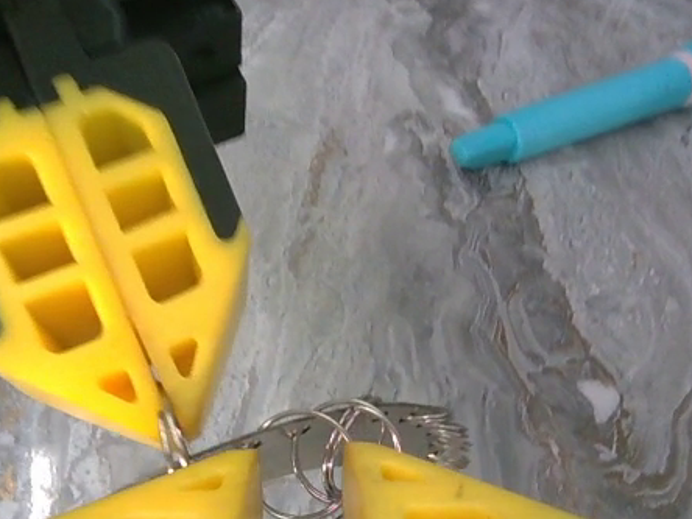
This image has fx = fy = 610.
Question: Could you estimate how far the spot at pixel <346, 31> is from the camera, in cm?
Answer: 48.6 centimetres

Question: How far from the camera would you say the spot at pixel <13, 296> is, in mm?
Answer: 95 millimetres

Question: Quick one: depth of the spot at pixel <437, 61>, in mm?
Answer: 466 millimetres

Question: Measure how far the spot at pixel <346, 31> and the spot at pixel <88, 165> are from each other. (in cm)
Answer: 42.2 centimetres

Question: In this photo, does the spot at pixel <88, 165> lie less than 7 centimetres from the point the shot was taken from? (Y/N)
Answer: N

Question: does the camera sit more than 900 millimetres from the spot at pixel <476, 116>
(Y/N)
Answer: N

